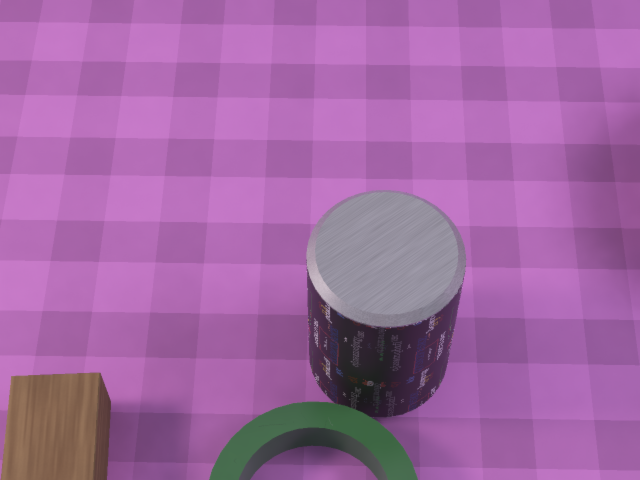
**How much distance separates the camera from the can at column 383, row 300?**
About 542 millimetres.

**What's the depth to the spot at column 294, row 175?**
Estimated at 712 millimetres.

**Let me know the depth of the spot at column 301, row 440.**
I'd say 615 millimetres.

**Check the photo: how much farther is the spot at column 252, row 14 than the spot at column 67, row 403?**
Looks like 183 millimetres.

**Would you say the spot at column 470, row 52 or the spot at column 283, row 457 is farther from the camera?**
That's the spot at column 470, row 52.

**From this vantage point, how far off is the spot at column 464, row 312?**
I'd estimate 664 millimetres.

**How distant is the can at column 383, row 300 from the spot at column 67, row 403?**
Close to 171 millimetres.

